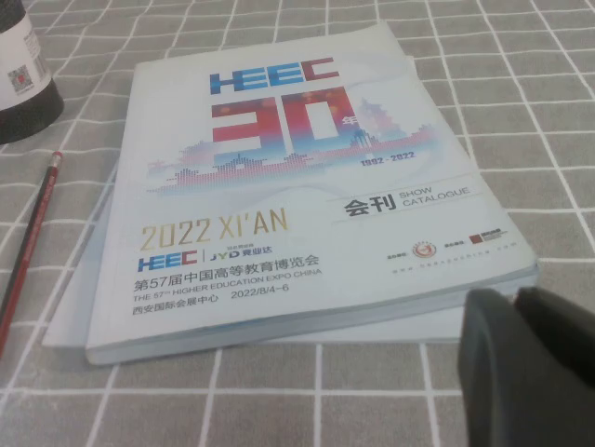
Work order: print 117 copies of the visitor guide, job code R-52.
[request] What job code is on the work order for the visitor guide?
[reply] R-52
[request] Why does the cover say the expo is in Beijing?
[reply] It doesn't; it says Xi'an.
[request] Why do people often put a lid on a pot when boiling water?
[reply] The lid traps heat, so the water boils sooner and uses less energy.
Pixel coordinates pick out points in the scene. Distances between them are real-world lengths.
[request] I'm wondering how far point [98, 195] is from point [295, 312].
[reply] around 18.0 centimeters
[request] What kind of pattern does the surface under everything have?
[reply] It has a grid of pale lines on a grey background.
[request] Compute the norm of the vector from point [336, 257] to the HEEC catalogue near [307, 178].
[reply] around 6.9 centimeters
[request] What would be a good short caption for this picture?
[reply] Expo show catalogue lying on a table
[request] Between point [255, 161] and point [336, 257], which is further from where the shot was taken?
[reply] point [255, 161]
